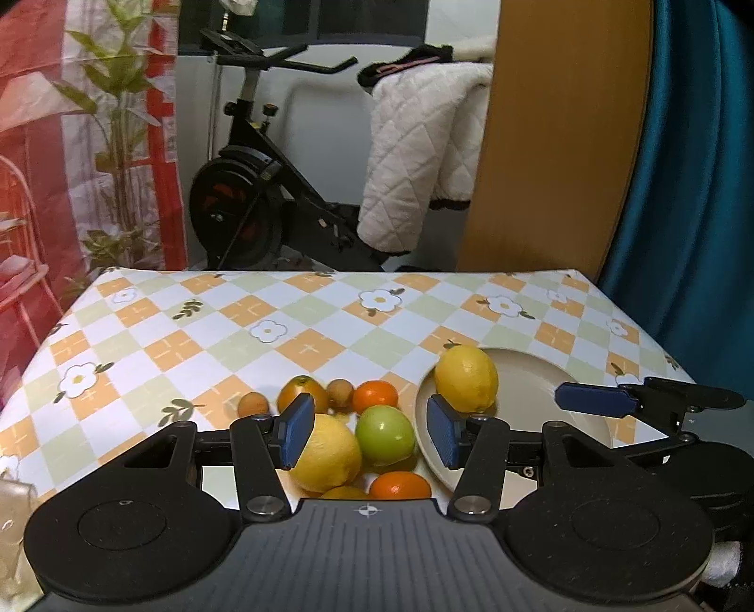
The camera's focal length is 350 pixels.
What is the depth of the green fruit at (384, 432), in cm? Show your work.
Actual size: about 4.6 cm
Edge pixels: (374, 405), (395, 462)
Size in pixels = sqrt((395 - 374)^2 + (462 - 405)^2) = 61 px
Distance = focal length * actual size / size in pixels = 350 * 4.6 / 61 = 26.4 cm
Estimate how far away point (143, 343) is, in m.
0.349
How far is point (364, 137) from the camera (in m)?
1.201
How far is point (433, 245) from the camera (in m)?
1.245
